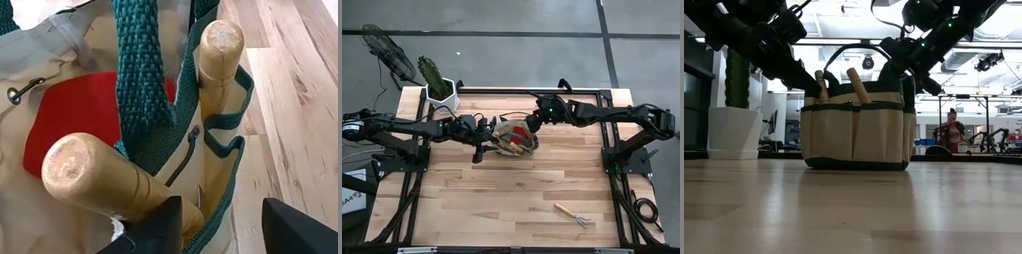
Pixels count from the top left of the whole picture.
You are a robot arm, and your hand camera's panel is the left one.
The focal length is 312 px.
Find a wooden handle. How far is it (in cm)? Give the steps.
Pixel: (107, 179)
Edge pixels: (87, 208), (122, 158)
Span in the image = √((122 − 87)² + (208 − 158)²) = 61 px
True span ≈ 1.6 cm
Distance = focal length × true span / span in the image = 312 × 1.6 / 61 = 8.2 cm
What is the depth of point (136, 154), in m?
0.105
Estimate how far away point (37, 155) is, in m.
0.170
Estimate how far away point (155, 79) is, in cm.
10.2
